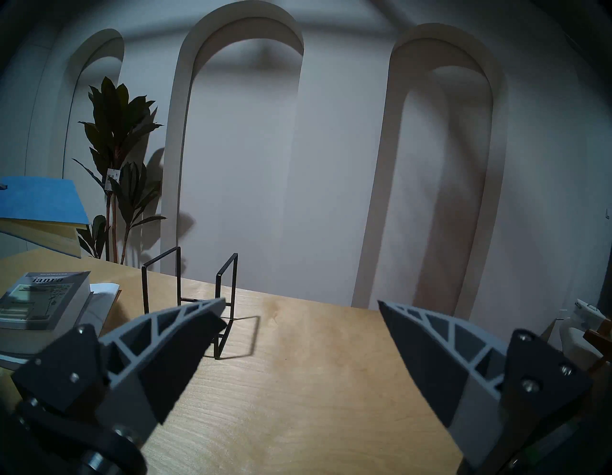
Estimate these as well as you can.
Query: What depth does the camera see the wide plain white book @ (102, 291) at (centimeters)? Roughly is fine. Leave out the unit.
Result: 43
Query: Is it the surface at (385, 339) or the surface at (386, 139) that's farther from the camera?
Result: surface at (386, 139)
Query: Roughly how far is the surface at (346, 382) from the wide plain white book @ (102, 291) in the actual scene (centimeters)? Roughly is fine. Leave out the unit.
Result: 51
